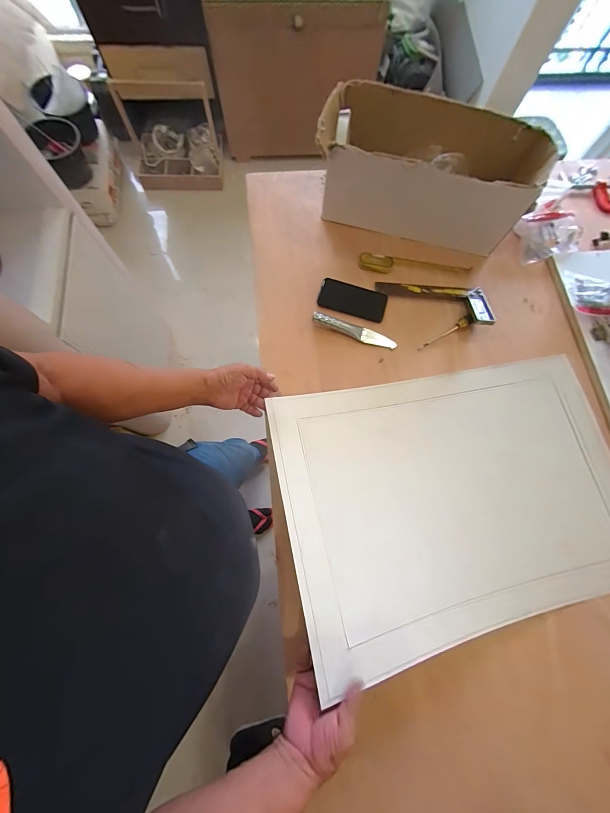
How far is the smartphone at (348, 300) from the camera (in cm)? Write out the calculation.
Edge pixels: (319, 291), (385, 310)
Actual size across the line of sight ≈ 16.6 cm
Size in the image = √((385 - 319)² + (310 - 291)²) = 69 px
Focal length ≈ 300 px
Depth = focal length × actual size / size in the image = 300 × 16.6 / 69 = 72.2 cm
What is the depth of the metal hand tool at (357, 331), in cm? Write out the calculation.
Edge pixels: (312, 318), (396, 347)
Actual size across the line of sight ≈ 20.5 cm
Size in the image = √((396 - 312)² + (347 - 318)²) = 89 px
Depth = focal length × actual size / size in the image = 300 × 20.5 / 89 = 69.1 cm
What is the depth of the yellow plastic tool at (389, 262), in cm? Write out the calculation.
Edge pixels: (359, 255), (469, 271)
Actual size across the line of sight ≈ 27.3 cm
Size in the image = √((469 - 359)² + (271 - 255)²) = 111 px
Depth = focal length × actual size / size in the image = 300 × 27.3 / 111 = 73.8 cm
